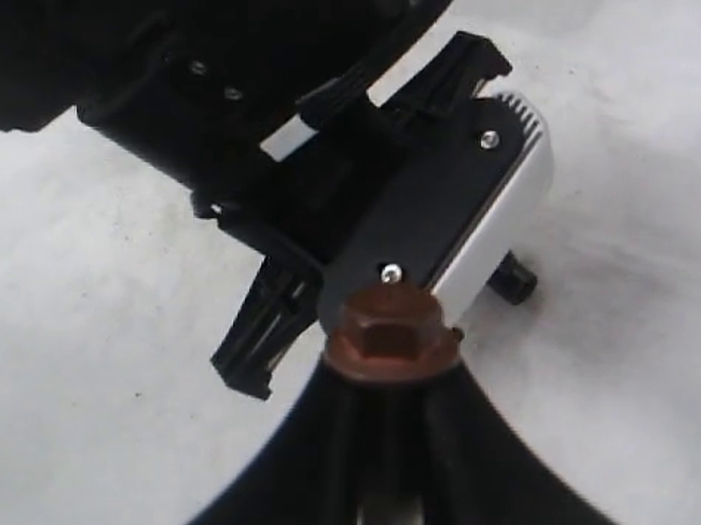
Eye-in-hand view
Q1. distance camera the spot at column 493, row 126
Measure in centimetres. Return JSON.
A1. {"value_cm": 19}

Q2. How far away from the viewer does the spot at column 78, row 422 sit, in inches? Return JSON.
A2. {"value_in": 17}

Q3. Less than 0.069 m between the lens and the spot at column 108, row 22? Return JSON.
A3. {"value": false}

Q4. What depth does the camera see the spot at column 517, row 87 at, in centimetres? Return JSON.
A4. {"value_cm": 37}

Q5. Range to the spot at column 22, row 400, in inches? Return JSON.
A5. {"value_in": 18}

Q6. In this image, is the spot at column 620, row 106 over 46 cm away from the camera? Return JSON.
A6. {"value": false}

